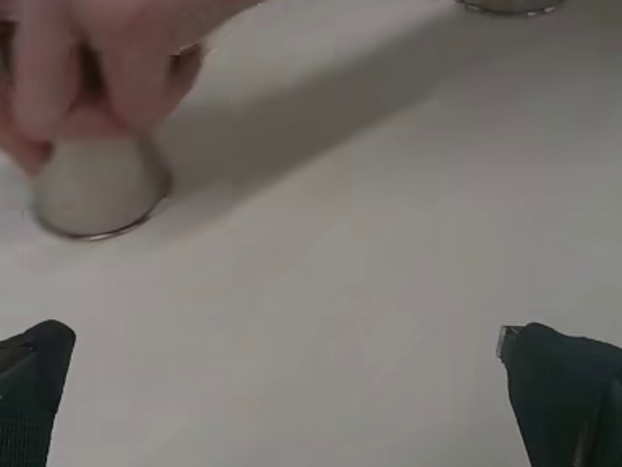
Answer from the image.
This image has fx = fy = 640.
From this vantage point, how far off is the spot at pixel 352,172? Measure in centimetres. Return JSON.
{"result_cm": 26.2}
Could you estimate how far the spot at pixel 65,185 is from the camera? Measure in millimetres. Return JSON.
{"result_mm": 225}
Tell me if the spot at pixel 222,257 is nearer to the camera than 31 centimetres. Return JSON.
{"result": true}
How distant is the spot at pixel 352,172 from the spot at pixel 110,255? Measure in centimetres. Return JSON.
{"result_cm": 10.0}
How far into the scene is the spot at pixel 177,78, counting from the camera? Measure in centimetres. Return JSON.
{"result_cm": 20.9}
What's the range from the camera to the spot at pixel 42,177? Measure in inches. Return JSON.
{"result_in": 8.9}
